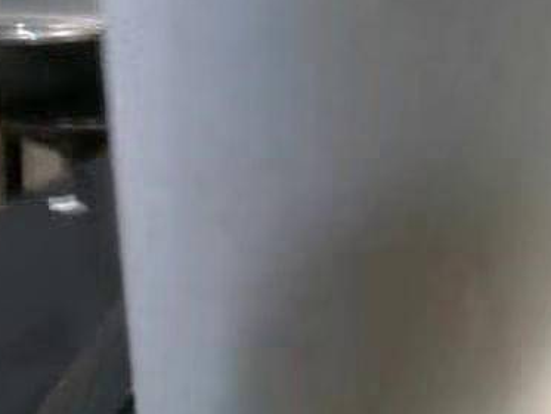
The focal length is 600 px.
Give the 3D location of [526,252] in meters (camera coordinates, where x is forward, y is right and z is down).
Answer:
(0.047, 0.019, 0.003)

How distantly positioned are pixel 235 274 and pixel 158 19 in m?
0.020

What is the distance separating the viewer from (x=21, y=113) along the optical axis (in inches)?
33.95

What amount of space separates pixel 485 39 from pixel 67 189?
392 millimetres

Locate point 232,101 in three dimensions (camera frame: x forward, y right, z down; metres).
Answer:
(0.042, -0.003, -0.007)

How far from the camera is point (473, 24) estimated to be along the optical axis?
4.0cm

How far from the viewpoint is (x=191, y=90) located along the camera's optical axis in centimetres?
4.3

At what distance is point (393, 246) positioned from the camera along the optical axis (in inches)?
1.80

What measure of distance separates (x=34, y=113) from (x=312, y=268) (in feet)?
2.955

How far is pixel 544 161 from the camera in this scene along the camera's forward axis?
0.044 m

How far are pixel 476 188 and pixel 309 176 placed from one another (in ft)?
0.039

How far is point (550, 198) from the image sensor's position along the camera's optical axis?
45mm

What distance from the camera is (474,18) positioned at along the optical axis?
3.9cm

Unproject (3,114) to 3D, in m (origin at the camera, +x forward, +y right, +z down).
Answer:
(0.986, -0.459, -0.156)

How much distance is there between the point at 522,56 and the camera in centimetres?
4.0

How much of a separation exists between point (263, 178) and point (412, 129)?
0.011 metres

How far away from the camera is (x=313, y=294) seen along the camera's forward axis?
4.7 centimetres
